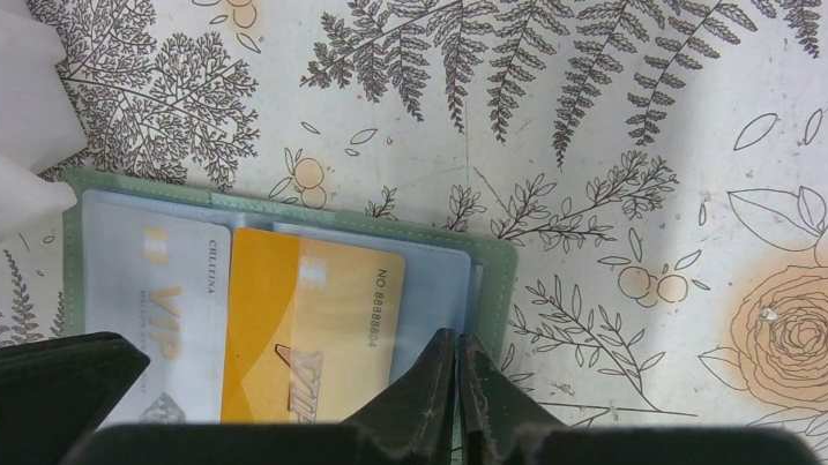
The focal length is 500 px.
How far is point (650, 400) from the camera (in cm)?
14.7
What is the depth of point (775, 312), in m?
0.136
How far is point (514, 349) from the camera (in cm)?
15.3
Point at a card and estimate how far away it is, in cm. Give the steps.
Position in the image: (313, 308)
Edge pixels: (228, 324), (393, 337)
Span in the image = √((393 − 228)² + (337 − 324)²) = 166 px
Physical span ≈ 5.4 cm
Distance = focal length × physical span / span in the image = 500 × 5.4 / 166 = 16.3 cm
